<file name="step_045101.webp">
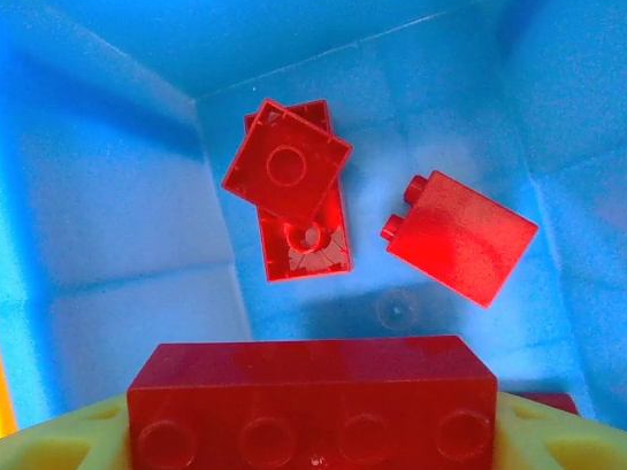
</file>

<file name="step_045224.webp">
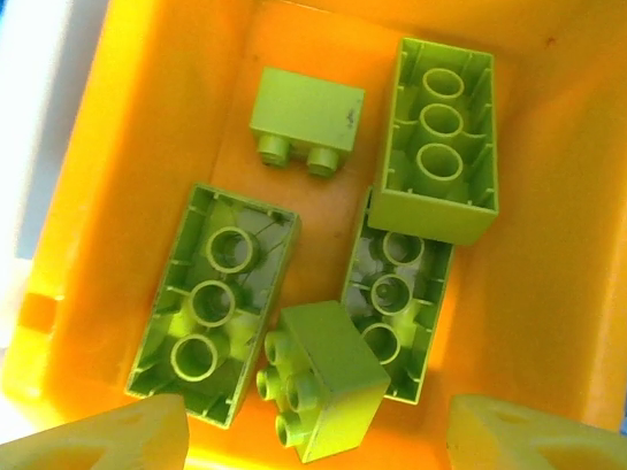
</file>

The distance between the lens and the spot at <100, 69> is 88 mm.
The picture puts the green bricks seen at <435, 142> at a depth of 132 mm.
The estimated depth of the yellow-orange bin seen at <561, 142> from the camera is 128 mm.
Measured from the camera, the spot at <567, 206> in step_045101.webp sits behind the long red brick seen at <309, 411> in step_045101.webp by 79 mm.
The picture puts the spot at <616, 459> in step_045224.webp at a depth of 64 mm.
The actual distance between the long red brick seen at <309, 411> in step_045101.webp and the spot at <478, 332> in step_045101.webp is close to 127 mm.
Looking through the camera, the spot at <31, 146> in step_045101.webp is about 102 mm away.
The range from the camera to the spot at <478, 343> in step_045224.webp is 146 mm.
